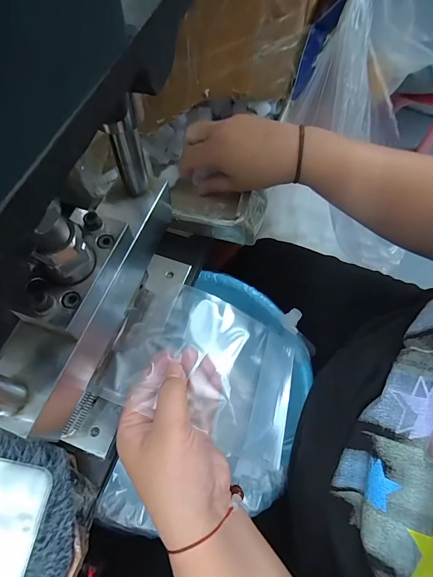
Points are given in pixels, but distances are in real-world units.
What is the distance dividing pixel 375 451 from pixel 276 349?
0.256 metres

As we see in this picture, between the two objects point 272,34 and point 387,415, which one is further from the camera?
point 272,34

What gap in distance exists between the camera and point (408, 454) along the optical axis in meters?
0.284

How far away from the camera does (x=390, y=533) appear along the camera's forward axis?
266mm

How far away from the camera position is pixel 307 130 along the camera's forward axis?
355 millimetres

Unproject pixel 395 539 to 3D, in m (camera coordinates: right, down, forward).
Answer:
(0.139, 0.196, 0.262)

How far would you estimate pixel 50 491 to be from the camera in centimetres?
28.4

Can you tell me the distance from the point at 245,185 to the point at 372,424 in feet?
0.899

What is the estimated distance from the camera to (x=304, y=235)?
68.5 cm

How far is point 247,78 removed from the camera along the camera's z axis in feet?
1.268

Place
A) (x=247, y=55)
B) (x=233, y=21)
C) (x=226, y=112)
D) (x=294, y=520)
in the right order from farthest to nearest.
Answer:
1. (x=226, y=112)
2. (x=294, y=520)
3. (x=247, y=55)
4. (x=233, y=21)

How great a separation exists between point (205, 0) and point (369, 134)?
29.0cm

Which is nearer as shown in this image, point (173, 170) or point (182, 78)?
point (182, 78)

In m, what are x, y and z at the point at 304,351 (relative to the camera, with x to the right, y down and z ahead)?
(0.134, 0.099, 0.522)

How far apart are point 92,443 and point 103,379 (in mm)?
75

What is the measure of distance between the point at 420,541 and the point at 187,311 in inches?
10.00

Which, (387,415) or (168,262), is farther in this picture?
(168,262)

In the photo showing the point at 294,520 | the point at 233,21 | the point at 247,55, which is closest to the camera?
the point at 233,21

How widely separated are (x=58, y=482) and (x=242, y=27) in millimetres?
460

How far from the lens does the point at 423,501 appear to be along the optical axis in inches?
10.47

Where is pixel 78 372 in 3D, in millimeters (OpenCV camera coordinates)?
(-117, 72, 276)

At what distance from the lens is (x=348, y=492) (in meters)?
0.314

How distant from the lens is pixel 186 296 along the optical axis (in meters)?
0.327
